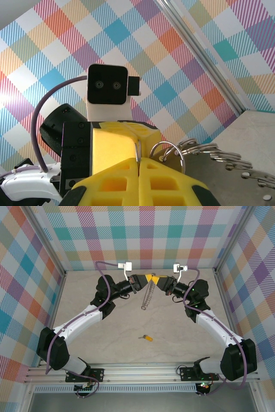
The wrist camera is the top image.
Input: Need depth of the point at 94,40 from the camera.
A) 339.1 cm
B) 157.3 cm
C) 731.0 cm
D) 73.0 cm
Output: D)
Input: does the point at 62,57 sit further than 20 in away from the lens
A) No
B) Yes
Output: B)
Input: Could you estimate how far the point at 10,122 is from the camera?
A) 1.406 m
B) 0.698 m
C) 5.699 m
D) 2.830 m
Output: B)
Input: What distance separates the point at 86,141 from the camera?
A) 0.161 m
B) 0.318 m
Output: A)
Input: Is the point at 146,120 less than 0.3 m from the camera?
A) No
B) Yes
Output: A)
